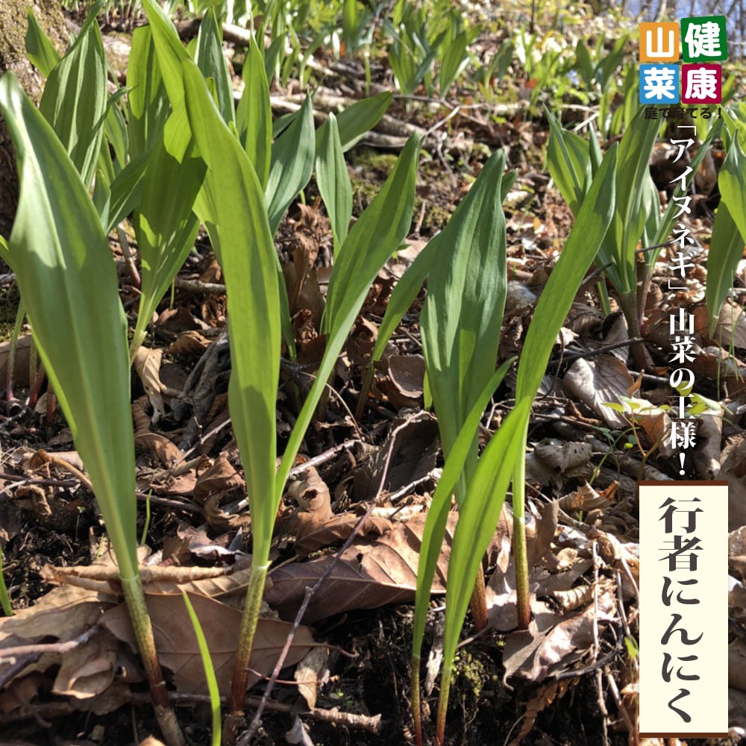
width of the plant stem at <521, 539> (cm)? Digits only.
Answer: 0.5
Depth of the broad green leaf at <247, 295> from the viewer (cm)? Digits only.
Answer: 33.8
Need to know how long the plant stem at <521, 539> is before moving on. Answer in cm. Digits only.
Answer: 7.7
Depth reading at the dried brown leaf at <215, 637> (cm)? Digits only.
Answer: 40.4
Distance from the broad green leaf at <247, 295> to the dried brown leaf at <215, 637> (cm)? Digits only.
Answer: 14.2
